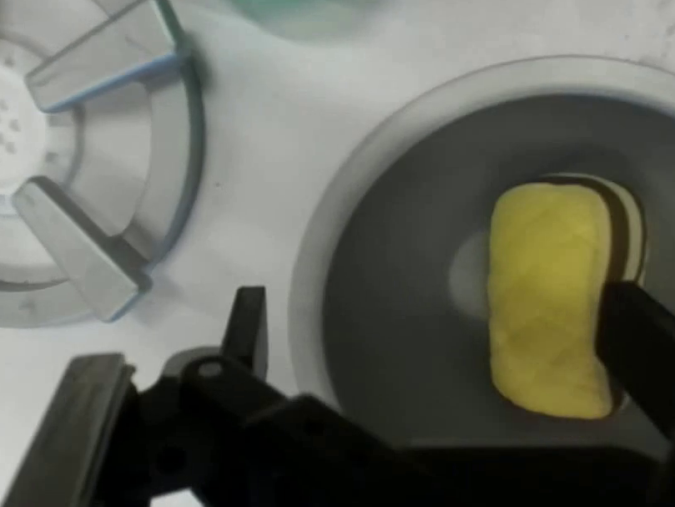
Q: Can you measure the surface at (258, 397) to the round grey basin @ (308, 292)? (in millimetres) A rough figure will do.
A: Estimated: 101 millimeters.
Q: Can you measure the surface at (603, 216) to the surface at (504, 140)? (in millimetres) A rough figure will do.
A: Estimated: 47 millimeters.
Q: Can you measure the surface at (301, 312) to the surface at (304, 443)? (in millimetres) A rough figure will do.
A: Estimated: 116 millimeters.
Q: Can you measure the surface at (139, 5) to the surface at (383, 154)? (in millimetres) A rough figure will do.
A: Estimated: 86 millimeters.
